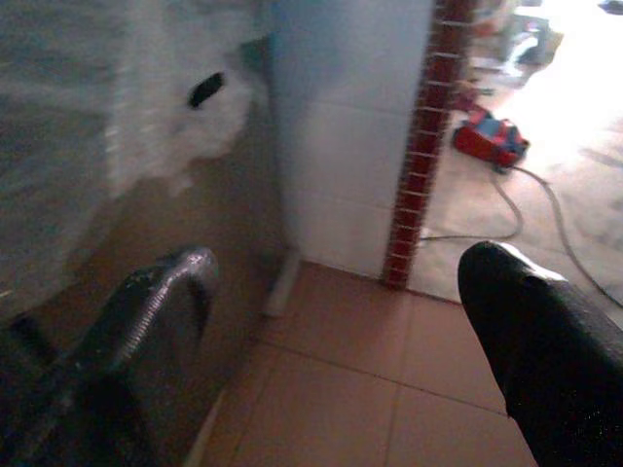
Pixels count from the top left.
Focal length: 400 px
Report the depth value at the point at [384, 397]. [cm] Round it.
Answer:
82 centimeters
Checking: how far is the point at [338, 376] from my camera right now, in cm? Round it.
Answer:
84 centimeters
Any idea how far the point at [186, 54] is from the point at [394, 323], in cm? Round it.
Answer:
74 centimeters
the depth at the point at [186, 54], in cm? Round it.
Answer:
37 centimeters
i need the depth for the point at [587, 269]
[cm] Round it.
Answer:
107 centimeters
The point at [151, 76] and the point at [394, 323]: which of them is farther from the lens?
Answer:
the point at [394, 323]
